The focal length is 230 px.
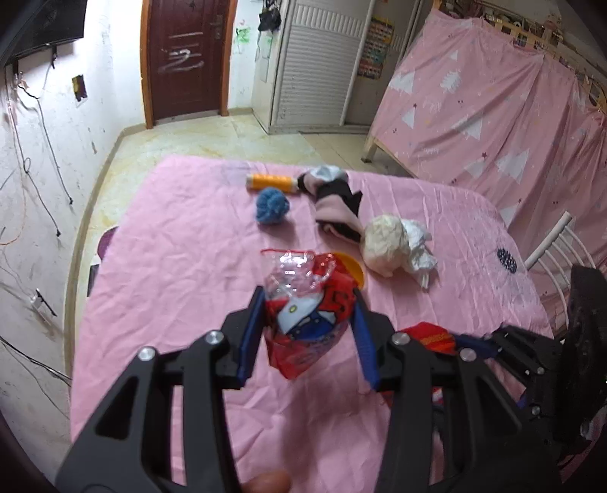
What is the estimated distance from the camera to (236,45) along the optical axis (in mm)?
1583

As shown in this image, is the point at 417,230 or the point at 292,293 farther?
the point at 417,230

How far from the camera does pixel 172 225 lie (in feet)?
0.656

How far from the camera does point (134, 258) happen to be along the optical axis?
6.61 inches

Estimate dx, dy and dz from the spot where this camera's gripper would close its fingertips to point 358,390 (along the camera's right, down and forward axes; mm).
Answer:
(36, 71, 6)

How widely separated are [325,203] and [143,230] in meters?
0.181

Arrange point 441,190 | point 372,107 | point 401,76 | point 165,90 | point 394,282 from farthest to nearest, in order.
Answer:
point 372,107 > point 165,90 > point 401,76 > point 441,190 > point 394,282

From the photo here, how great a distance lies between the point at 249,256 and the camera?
196 mm

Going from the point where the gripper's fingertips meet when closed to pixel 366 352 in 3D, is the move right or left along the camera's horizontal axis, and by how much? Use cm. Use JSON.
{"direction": "right", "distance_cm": 2.2}

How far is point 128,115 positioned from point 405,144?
8.439 ft

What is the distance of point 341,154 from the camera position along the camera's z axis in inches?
75.81

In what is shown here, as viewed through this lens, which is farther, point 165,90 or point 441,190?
point 165,90

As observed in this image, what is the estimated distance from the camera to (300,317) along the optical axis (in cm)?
9.7

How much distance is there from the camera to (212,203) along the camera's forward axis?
0.228 metres

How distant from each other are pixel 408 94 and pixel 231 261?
5.665 ft

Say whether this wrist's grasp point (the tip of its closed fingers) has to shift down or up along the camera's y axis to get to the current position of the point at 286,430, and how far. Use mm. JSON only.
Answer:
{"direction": "down", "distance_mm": 87}

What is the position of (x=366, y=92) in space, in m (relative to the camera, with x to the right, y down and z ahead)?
(0.609, -1.509, 2.006)

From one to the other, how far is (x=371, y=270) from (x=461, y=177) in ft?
4.488

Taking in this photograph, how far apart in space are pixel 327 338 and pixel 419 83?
1767mm

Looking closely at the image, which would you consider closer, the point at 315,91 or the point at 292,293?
the point at 292,293

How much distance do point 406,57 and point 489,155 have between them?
3.120 ft

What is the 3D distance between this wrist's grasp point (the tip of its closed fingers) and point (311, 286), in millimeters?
31

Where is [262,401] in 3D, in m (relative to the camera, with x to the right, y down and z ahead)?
(-0.029, 0.104, 0.123)

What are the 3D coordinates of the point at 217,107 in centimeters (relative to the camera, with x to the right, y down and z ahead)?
(-95.0, -141.0, 207.0)

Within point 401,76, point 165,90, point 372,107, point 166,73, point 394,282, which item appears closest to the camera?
point 394,282

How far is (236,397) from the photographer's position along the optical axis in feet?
0.396

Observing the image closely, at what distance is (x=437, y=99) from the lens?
45.69 inches
